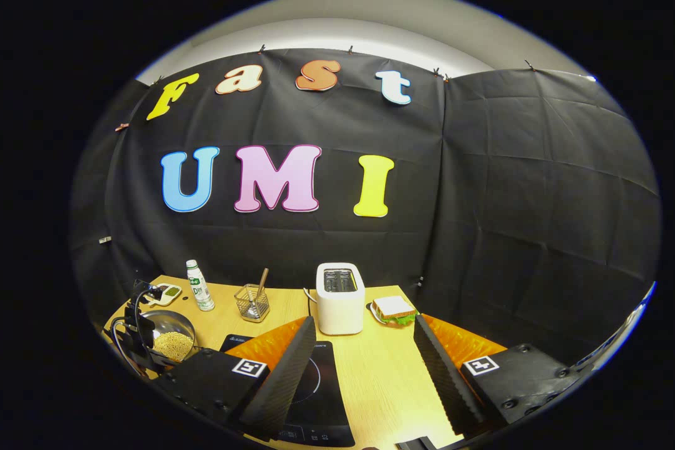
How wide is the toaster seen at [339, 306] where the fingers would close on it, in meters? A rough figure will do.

0.12 meters

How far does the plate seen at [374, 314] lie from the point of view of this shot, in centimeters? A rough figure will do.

59 centimeters

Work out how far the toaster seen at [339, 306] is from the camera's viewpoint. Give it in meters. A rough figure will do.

0.46 meters

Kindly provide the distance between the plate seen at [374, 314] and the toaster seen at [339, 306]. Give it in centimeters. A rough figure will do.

18 centimeters

